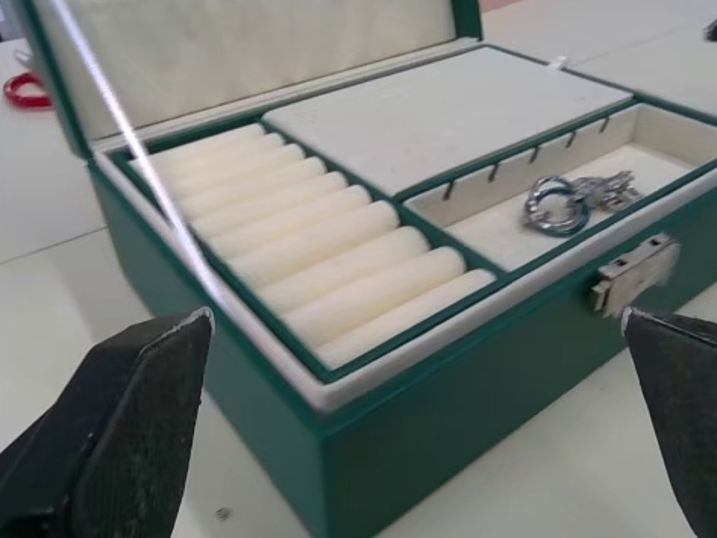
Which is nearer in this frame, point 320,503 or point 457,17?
point 320,503

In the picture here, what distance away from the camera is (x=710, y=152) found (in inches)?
9.98

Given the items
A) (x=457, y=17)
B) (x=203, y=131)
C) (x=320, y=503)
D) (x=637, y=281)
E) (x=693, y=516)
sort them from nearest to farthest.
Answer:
1. (x=693, y=516)
2. (x=320, y=503)
3. (x=637, y=281)
4. (x=203, y=131)
5. (x=457, y=17)

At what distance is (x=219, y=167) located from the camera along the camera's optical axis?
0.767ft

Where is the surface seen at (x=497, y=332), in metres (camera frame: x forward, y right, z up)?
(0.157, 0.036, -0.017)

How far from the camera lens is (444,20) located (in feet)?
1.144

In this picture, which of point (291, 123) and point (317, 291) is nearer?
point (317, 291)

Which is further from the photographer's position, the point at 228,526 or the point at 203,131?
the point at 203,131

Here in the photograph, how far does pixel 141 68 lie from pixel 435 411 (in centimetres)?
20.1

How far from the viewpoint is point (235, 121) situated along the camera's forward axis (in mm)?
265

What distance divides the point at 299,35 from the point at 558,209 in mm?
163

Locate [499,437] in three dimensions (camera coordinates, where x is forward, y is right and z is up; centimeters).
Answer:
(19.0, 4.5, -5.3)

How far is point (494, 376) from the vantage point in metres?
0.168

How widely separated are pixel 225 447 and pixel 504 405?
9.1 cm

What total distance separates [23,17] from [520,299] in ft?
0.675

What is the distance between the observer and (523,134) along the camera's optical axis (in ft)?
0.807

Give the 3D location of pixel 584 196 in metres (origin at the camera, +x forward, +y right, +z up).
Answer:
(0.223, 0.084, 0.027)

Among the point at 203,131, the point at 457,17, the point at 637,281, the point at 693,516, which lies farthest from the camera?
the point at 457,17

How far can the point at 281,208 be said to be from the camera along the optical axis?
211 millimetres

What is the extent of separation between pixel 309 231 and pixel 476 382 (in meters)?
0.072

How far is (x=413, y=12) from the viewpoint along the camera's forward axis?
336 mm

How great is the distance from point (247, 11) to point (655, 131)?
0.650 feet

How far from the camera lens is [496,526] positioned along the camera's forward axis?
0.567 feet
